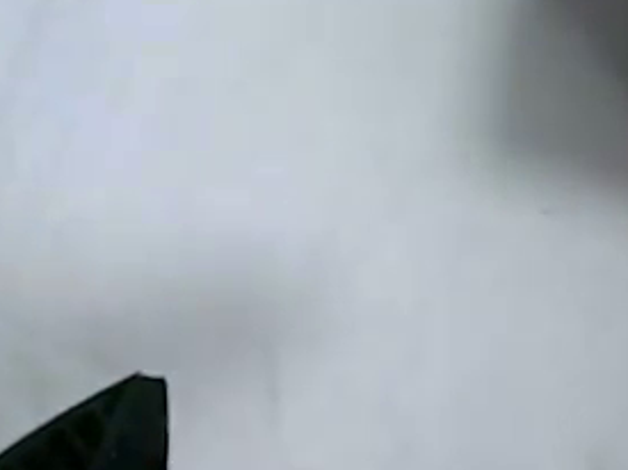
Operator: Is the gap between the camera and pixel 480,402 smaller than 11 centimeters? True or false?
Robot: false
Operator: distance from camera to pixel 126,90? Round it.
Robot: 0.20 meters
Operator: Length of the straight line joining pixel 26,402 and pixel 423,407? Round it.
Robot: 0.07 meters
